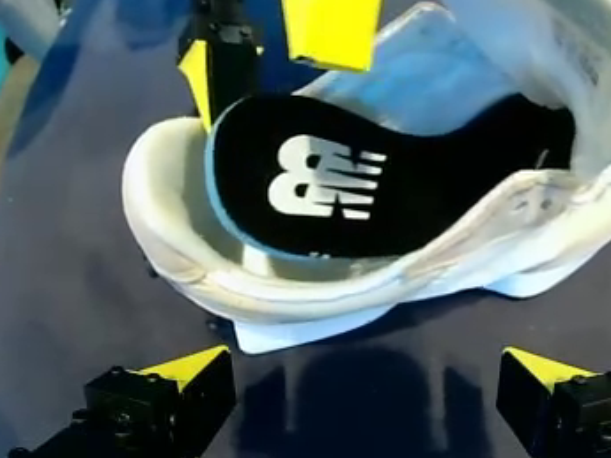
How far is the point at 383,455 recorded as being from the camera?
16.6 cm

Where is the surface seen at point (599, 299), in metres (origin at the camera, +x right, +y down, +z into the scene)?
(0.173, 0.045, 0.169)

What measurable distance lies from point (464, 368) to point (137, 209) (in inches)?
6.70

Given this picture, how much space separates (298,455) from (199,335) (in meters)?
0.086

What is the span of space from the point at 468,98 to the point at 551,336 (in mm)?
140

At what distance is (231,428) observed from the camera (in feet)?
0.600

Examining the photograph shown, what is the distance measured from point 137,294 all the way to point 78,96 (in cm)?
20.7

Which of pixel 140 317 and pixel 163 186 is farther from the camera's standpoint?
pixel 140 317

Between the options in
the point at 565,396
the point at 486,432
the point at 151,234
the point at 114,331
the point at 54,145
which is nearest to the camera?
the point at 565,396

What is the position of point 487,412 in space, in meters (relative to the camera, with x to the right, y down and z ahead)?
(0.093, 0.100, 0.164)

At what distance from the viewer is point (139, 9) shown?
12.55 inches

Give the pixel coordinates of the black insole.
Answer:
(305, 184)

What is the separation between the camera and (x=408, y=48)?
0.122 meters

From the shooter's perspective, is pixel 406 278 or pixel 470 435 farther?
pixel 470 435

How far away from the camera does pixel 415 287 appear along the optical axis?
11.2 centimetres

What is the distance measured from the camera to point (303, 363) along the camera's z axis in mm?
189

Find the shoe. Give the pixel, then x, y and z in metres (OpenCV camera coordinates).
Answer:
[519, 218], at (0.061, -0.003, 0.095)

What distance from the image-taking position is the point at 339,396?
18.0 cm

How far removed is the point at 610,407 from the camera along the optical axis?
0.174ft
